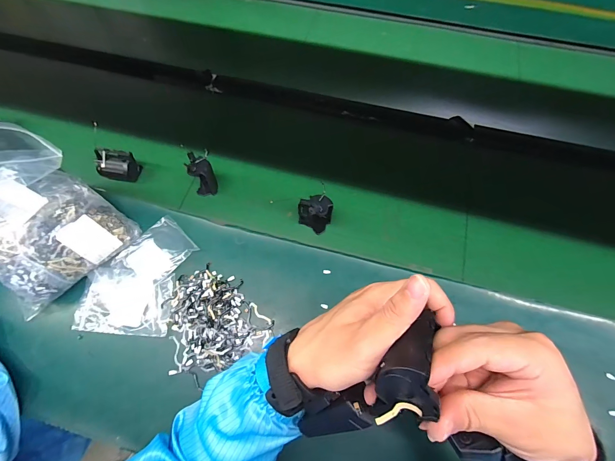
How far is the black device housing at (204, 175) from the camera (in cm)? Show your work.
Endpoints: (191, 151), (206, 195)
Physical size ≈ 8.3 cm
Size in pixels = √((206 − 191)² + (195 − 151)²) = 46 px
Focal length ≈ 300 px
Distance = focal length × physical size / size in pixels = 300 × 8.3 / 46 = 54.1 cm
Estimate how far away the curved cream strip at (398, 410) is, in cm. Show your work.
Endpoints: (374, 420), (421, 411)
Physical size ≈ 3.0 cm
Size in pixels = √((421 − 374)² + (420 − 411)²) = 48 px
Distance = focal length × physical size / size in pixels = 300 × 3.0 / 48 = 18.8 cm
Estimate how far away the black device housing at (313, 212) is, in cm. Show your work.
Endpoints: (318, 194), (318, 235)
Physical size ≈ 6.8 cm
Size in pixels = 235 − 194 = 41 px
Distance = focal length × physical size / size in pixels = 300 × 6.8 / 41 = 49.8 cm
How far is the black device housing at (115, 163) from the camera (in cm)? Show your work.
Endpoints: (95, 162), (142, 168)
Physical size ≈ 8.8 cm
Size in pixels = √((142 − 95)² + (168 − 162)²) = 47 px
Distance = focal length × physical size / size in pixels = 300 × 8.8 / 47 = 56.2 cm
